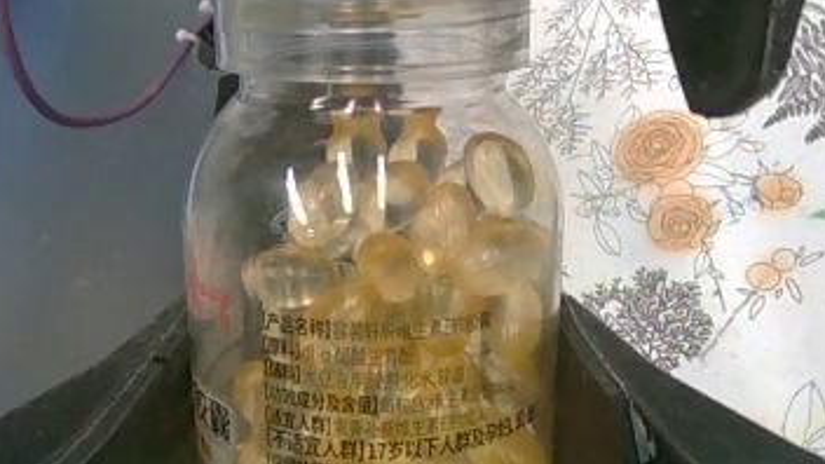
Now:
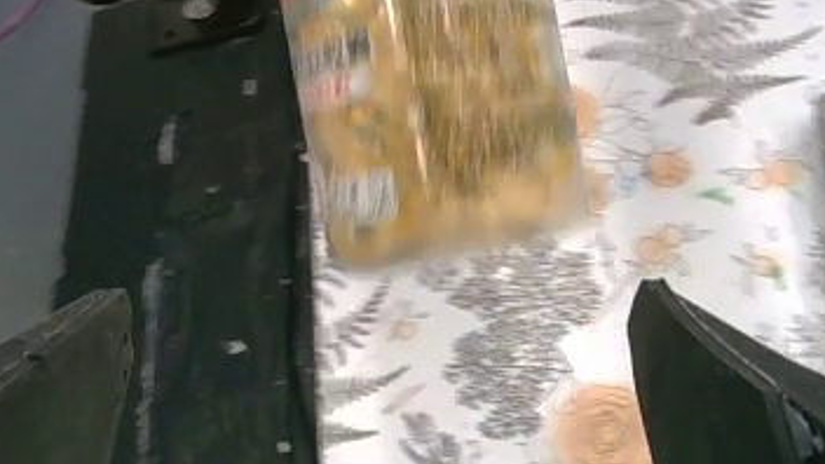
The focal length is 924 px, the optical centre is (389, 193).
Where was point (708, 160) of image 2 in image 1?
[821, 178]
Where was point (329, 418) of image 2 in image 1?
hidden
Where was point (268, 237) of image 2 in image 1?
hidden
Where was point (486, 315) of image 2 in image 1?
hidden
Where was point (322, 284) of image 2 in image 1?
hidden
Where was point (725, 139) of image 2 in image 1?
out of view
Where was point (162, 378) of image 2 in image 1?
hidden
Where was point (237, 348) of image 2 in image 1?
hidden
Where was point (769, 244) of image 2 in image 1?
out of view
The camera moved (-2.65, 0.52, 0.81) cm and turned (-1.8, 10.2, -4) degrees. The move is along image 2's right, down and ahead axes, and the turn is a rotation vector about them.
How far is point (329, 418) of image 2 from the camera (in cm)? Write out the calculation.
Same point in image 1: hidden, so can't triangulate
Estimated depth ≈ 36.0 cm
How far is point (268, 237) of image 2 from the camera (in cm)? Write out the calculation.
Same point in image 1: hidden, so can't triangulate
Estimated depth ≈ 42.1 cm
